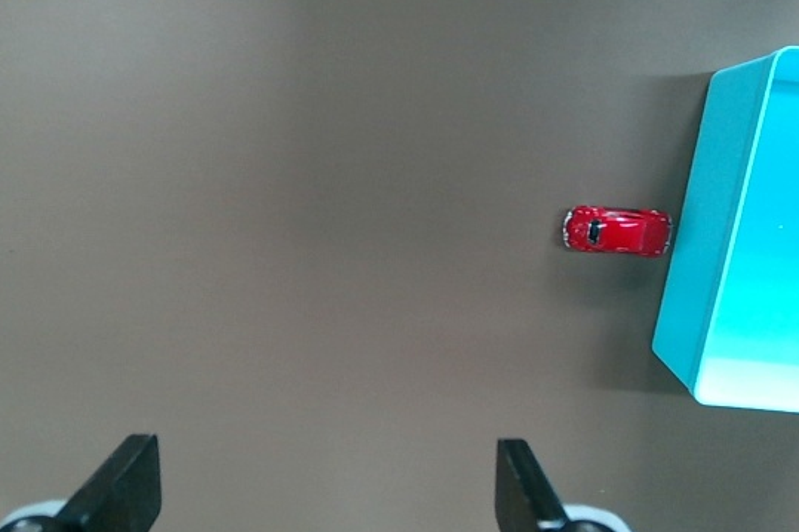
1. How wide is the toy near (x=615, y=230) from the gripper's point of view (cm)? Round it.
4 cm
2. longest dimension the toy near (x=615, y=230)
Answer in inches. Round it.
4 in
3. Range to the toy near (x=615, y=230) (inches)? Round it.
22 in
